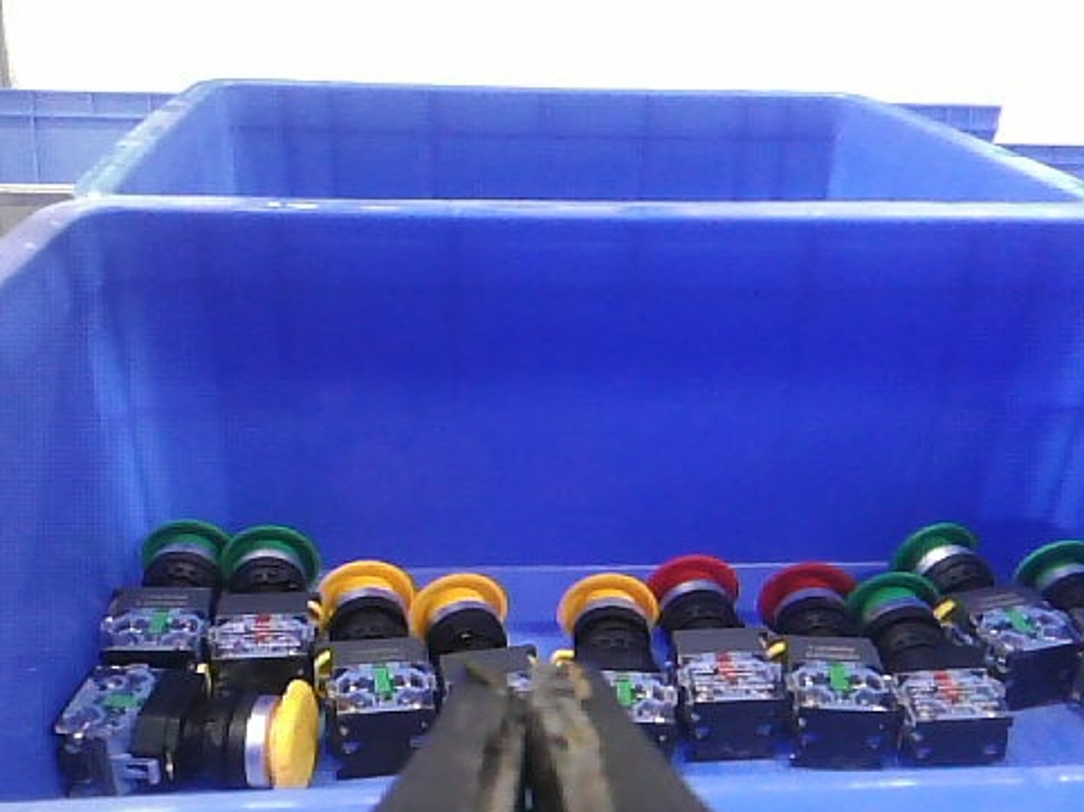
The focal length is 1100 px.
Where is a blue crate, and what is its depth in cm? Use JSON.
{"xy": [263, 140], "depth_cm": 69.6}
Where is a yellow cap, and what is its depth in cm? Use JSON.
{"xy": [607, 584], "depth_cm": 42.0}
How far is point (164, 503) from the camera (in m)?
0.444
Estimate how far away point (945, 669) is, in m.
0.388
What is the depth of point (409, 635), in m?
0.401
